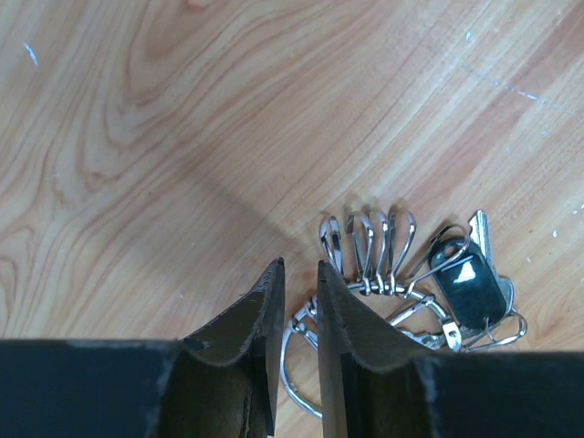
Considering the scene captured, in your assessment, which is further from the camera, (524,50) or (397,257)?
(397,257)

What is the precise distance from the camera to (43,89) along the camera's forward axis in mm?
141

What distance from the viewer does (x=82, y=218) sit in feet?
0.52

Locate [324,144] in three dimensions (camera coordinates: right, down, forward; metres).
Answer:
(0.012, -0.028, 0.148)

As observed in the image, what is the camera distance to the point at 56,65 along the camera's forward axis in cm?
13.8

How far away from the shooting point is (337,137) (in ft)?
0.48

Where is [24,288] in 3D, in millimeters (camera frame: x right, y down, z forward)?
(-115, 30, 171)

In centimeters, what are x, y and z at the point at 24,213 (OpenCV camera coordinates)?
(-10.6, -0.2, 15.9)

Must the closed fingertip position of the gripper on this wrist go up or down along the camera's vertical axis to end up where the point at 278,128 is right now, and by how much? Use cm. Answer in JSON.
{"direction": "up", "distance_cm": 5.2}

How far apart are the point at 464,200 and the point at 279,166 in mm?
75

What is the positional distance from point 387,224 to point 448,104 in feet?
0.17

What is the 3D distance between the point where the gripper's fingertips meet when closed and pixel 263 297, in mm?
44

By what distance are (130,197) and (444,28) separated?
0.13 m

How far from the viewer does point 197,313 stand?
0.18 m

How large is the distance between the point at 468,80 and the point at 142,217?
0.13m

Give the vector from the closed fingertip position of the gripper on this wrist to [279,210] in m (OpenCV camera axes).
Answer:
(-0.008, -0.022, 0.009)

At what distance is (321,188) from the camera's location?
155 mm

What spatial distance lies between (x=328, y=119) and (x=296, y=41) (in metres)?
0.03

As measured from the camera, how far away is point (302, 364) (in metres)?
0.19

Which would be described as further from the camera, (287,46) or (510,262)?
(510,262)

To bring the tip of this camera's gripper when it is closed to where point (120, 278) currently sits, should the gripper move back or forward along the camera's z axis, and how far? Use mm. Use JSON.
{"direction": "forward", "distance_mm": 20}

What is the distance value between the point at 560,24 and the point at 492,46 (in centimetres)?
2.4

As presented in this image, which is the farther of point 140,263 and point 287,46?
point 140,263

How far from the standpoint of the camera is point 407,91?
0.14m

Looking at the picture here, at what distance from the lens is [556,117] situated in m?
0.14
